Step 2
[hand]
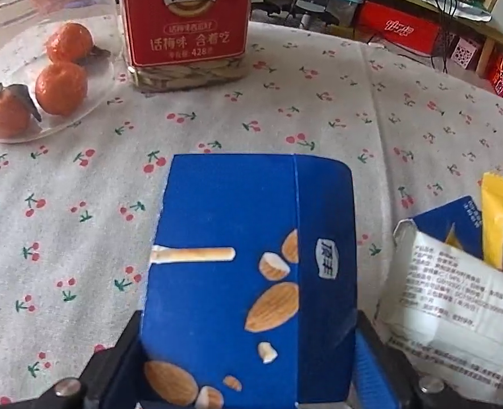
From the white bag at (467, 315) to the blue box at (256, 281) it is 3 in.
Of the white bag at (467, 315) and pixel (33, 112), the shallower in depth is the white bag at (467, 315).
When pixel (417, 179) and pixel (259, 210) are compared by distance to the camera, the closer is pixel (259, 210).
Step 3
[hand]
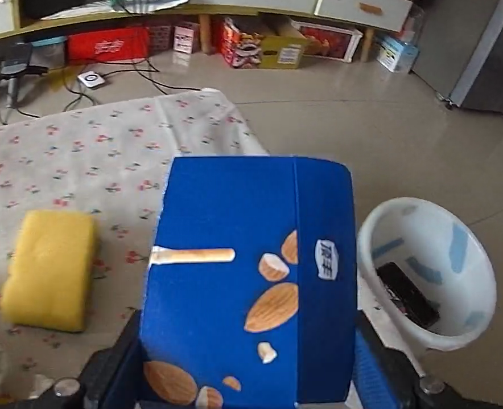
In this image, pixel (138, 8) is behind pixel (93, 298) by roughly 26 in.
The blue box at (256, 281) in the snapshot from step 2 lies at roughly 4 in from the camera.
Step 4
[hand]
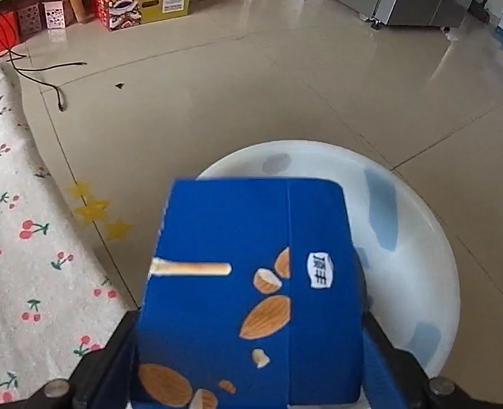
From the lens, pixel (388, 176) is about 9 in away.
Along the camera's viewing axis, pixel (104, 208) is 21 in out.
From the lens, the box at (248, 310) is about 4 in away.
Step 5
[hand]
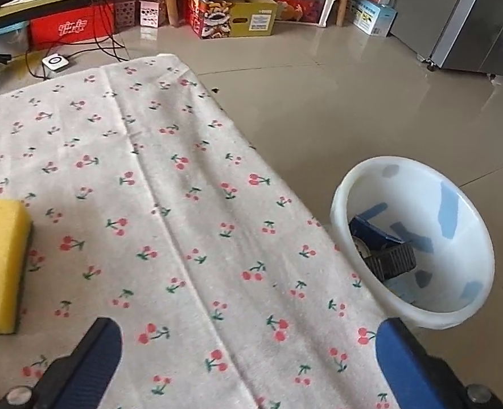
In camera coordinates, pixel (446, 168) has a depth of 36 in.
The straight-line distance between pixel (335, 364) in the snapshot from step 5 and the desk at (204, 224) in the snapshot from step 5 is 5 in.
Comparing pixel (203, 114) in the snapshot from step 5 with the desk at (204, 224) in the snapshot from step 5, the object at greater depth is pixel (203, 114) in the snapshot from step 5.
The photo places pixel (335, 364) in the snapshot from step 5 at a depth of 8 in.
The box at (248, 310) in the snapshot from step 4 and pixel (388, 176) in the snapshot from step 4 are 7 in apart.
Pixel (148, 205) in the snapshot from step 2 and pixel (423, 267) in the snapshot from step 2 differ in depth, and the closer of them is pixel (423, 267) in the snapshot from step 2.
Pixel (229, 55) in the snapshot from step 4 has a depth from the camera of 35 in.
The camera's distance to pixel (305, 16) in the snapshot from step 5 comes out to 51 in.
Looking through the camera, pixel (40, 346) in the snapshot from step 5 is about 7 in away.
